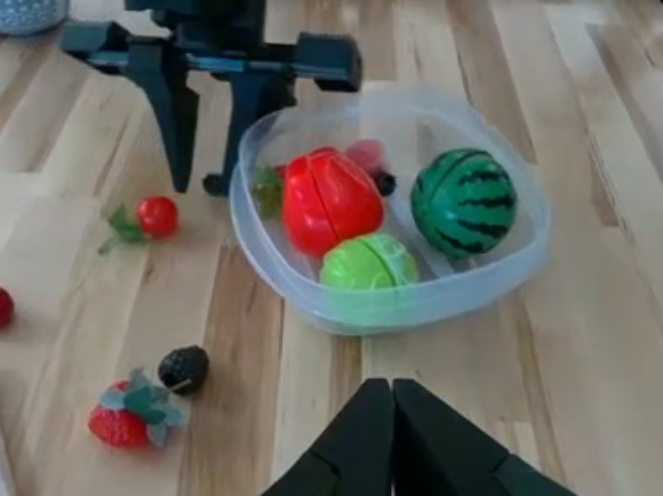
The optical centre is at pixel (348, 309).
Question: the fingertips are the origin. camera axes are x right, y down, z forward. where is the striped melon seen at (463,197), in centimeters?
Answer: [5.2, -7.9, 20.1]

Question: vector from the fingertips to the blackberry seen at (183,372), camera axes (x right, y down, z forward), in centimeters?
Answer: [-9.4, 1.3, 18.4]

